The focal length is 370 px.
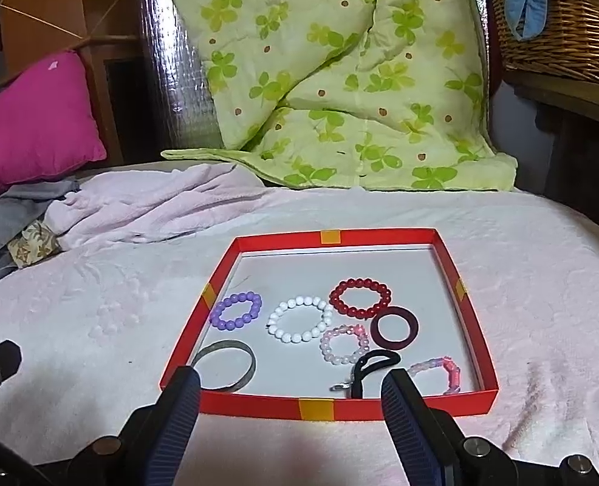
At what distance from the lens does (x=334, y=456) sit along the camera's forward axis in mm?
230

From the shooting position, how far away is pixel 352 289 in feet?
1.308

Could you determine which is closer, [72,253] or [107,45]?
[72,253]

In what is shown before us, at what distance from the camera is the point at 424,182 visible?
693 mm

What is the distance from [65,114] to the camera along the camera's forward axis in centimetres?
74.2

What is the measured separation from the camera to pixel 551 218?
542 mm

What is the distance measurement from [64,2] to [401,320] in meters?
1.150

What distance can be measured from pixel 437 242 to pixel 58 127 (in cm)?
84.8

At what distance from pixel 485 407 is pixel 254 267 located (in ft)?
1.031

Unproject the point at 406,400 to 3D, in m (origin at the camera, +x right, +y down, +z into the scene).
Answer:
(0.030, 0.043, 0.093)

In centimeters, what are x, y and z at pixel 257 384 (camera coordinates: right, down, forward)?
(-3.5, 11.8, 29.6)

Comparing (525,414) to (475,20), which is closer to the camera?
(525,414)

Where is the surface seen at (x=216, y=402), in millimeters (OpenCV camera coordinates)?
(-63, 121, 262)

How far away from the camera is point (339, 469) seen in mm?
221

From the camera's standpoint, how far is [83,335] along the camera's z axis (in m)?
0.377

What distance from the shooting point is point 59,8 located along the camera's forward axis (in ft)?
2.454

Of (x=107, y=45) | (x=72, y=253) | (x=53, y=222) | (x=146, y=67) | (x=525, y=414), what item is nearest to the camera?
(x=525, y=414)

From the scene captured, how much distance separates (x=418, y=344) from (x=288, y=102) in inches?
29.82

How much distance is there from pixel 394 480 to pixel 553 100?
84.3 centimetres

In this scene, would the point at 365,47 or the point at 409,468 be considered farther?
the point at 365,47

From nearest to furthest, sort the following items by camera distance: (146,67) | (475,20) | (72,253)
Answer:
(72,253) < (475,20) < (146,67)

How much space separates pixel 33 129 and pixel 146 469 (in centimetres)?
94.7

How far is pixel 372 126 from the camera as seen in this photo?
2.764ft
